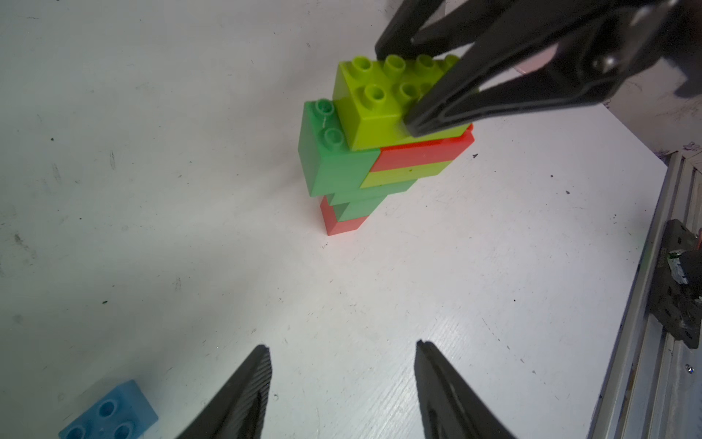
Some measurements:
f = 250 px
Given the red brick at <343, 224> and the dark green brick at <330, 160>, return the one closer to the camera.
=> The dark green brick
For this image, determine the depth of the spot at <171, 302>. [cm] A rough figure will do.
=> 19 centimeters
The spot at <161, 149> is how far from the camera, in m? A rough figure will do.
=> 0.23 meters
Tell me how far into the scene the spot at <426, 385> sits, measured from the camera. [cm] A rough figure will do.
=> 8 centimeters
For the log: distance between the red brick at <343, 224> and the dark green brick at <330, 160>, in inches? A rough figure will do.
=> 4 inches
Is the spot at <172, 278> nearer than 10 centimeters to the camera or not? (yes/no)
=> No
